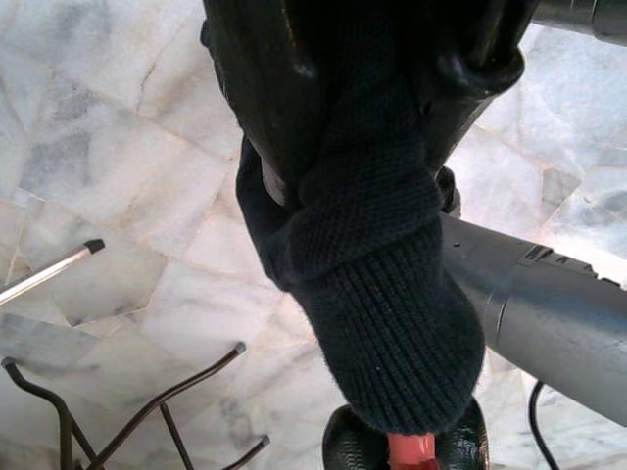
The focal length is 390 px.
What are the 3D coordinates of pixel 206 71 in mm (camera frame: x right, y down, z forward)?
(-188, -305, 682)

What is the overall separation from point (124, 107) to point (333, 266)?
0.770 meters

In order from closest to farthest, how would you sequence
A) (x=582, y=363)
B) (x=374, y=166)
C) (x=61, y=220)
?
(x=374, y=166)
(x=582, y=363)
(x=61, y=220)

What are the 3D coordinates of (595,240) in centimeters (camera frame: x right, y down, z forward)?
(68.9, -0.8, 92.6)

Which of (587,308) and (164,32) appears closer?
(587,308)

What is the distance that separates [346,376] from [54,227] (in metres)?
0.910

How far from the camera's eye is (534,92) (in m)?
0.749

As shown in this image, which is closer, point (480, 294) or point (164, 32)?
point (480, 294)

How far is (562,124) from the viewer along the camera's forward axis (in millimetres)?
783

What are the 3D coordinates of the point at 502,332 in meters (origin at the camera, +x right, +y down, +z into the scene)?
(0.130, 0.061, 0.261)

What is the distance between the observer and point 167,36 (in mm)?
652

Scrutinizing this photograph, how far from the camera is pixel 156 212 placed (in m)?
0.800

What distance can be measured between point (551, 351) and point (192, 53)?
2.250ft

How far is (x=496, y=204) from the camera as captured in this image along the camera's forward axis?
33.92 inches

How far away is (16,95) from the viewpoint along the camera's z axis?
0.677 m

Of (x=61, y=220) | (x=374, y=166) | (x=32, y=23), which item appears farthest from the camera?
(x=61, y=220)

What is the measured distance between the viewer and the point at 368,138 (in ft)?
0.184

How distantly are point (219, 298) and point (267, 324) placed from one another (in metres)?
0.143

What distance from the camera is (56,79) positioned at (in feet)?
2.195

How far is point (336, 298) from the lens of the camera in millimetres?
60

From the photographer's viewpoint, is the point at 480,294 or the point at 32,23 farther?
the point at 32,23

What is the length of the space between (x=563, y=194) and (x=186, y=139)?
0.823 meters

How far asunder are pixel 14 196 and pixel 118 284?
0.265 metres
